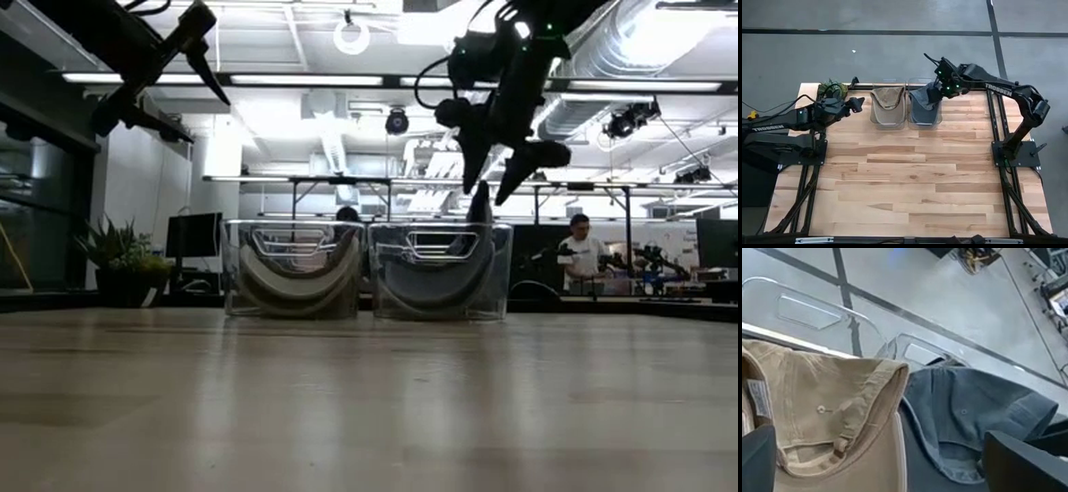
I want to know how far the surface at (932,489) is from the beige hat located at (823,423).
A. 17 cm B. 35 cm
A. 17 cm
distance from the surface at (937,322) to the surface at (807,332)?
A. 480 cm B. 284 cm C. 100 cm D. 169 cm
B. 284 cm
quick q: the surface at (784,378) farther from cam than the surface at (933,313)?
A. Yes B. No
B. No
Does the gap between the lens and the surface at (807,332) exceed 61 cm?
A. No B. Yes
A. No
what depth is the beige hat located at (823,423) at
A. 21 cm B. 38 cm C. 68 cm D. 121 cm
B. 38 cm
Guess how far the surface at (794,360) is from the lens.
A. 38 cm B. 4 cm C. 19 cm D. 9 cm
A. 38 cm
